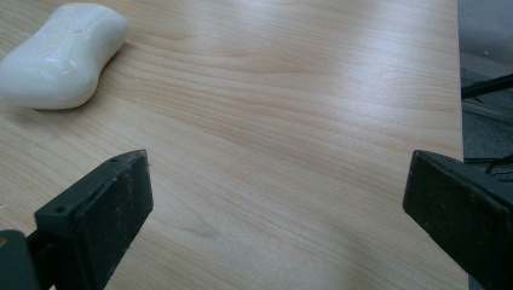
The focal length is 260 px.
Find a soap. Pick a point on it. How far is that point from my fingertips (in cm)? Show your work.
Where the fingertips would meet: pixel (276, 160), depth ≈ 11.2 cm
Soap: pixel (59, 54), depth ≈ 14.2 cm
Forward = object depth − fingertip depth = 14.2 − 11.2 = 3.0 cm
Right of the fingertips ≈ -11.5 cm
Down from the fingertips ≈ -5.5 cm
Distance = √(forward² + right² + down²) = √(3.0² + (-11.5)² + (-5.5)²) = 13.1 cm
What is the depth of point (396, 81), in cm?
18.0
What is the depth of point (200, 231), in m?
0.11
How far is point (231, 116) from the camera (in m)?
0.16
